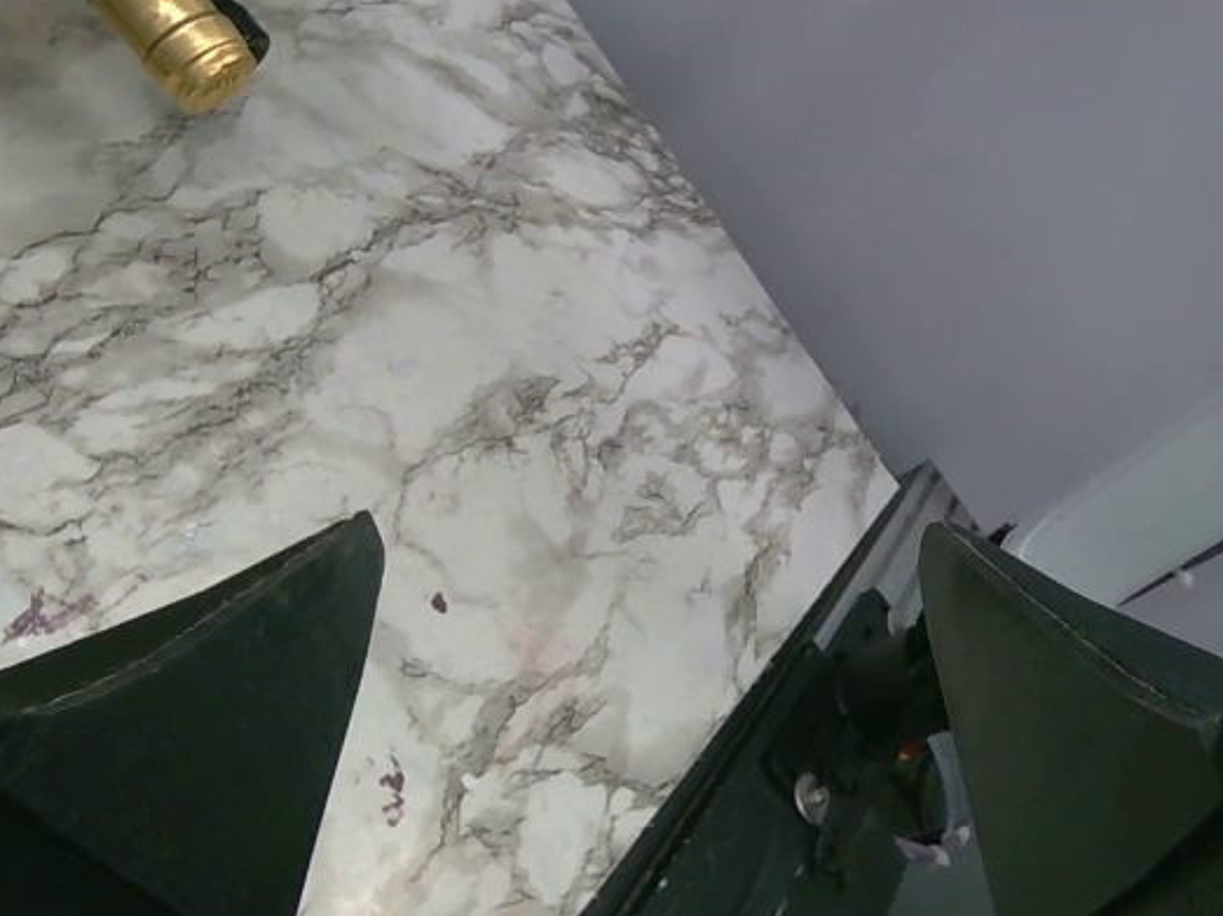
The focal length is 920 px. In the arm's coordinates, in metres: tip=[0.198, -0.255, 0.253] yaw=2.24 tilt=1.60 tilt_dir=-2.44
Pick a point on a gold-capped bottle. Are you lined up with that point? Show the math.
Gold-capped bottle: pixel (155, 24)
Spot straight below the gripper: (135, 876)
Error right in the picture ≈ -0.114 m, ignoring height (the point only appears right of the landing spot because of the viewpoint)
Error up in the picture ≈ 0.178 m
Picture right, in the arm's axes = (cos(yaw), sin(yaw)) = (cos(2.24), sin(2.24)) = (-0.620, 0.784)
Picture up, in the arm's axes = (-sin(yaw), cos(yaw)) = (-0.784, -0.620)
Move = error right × picture right + error up × picture up = -0.114 × (-0.620, 0.784) + 0.178 × (-0.784, -0.620) = (-0.069, -0.200) m
Goal = tip + move = (0.198, -0.255) + (-0.069, -0.200) = (0.129, -0.455) m
Length of the move = √((-0.069)² + (-0.200)²) = 0.212 m
Lined up (within 0.02 m)? 0.212 ≥ 0.02, so no
